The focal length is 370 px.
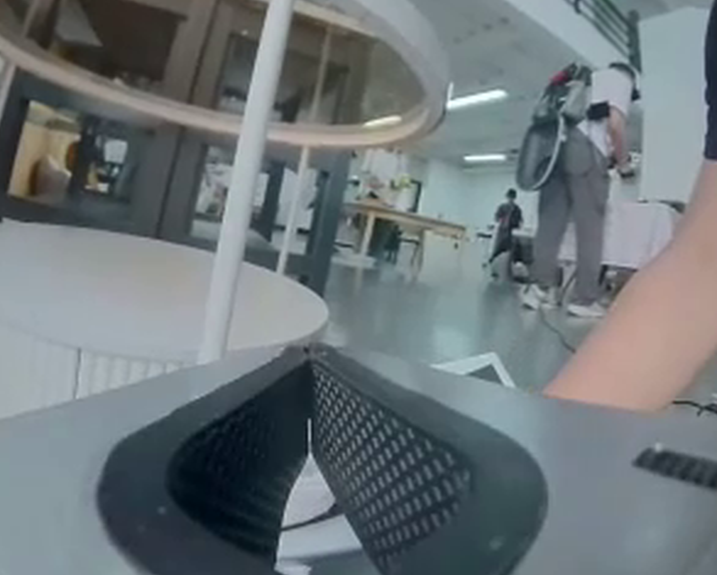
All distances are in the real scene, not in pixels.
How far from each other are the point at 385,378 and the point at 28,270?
352 millimetres

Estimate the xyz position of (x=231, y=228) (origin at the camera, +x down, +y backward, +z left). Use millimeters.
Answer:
(-26, -166, 59)

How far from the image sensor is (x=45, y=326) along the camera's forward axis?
0.20 metres

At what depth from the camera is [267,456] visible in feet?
0.31

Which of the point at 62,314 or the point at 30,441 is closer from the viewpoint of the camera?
the point at 30,441

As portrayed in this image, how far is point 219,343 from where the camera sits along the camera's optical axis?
0.18m

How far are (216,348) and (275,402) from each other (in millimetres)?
98

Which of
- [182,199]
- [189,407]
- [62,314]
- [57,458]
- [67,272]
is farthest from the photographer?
[182,199]

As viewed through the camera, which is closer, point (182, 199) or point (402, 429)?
point (402, 429)

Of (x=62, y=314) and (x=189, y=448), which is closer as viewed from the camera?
(x=189, y=448)

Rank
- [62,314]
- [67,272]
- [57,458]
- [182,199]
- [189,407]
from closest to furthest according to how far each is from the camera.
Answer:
1. [57,458]
2. [189,407]
3. [62,314]
4. [67,272]
5. [182,199]

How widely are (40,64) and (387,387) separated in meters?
0.65

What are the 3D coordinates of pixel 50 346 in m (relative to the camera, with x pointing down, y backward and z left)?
(0.053, -0.201, 0.196)

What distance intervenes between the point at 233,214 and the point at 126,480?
13.0 centimetres

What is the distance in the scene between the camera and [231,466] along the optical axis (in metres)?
0.08

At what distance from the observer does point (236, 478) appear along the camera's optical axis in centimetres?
8.3

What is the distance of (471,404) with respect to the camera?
87 millimetres

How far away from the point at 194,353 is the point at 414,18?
27.3 centimetres

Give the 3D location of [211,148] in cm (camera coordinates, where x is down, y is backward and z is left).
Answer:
(-28.0, -68.6, 30.5)

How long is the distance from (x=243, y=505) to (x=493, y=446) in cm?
5.8

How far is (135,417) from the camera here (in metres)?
0.07

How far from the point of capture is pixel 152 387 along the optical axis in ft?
0.27

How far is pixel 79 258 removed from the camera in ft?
1.18
